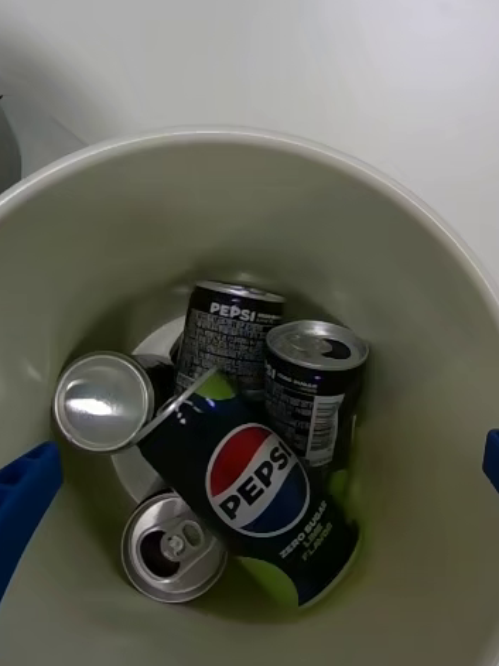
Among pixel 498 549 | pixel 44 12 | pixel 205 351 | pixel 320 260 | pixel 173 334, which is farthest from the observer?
pixel 44 12

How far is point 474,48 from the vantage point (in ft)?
1.442

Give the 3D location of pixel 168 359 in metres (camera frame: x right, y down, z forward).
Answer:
(-0.051, 0.017, 0.355)

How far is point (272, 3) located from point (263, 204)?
0.998 ft

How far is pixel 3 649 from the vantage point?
193 mm

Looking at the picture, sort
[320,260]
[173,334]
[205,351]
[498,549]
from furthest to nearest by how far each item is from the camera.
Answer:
[173,334] > [205,351] > [320,260] > [498,549]

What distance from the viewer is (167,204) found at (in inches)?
8.71

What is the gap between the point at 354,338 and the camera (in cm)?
29.7

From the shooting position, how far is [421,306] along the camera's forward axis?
0.224 meters

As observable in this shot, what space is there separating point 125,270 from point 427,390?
152 mm

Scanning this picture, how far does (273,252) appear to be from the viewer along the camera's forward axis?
10.74 inches

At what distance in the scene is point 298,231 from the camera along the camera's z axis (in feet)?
0.800

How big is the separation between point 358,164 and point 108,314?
170 mm

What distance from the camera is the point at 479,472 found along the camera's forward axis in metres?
0.206

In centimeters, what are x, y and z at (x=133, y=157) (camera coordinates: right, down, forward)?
(-3.9, -5.9, 18.4)

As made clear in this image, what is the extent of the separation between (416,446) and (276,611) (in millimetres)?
102

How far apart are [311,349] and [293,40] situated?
0.942 ft

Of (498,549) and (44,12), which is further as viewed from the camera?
(44,12)

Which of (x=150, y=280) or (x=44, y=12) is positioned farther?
(x=44, y=12)

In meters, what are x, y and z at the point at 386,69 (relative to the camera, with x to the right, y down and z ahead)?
(0.111, -0.214, 0.434)

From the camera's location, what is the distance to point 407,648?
20.0 centimetres

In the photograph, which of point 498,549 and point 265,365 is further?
point 265,365

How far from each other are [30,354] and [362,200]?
0.521 feet
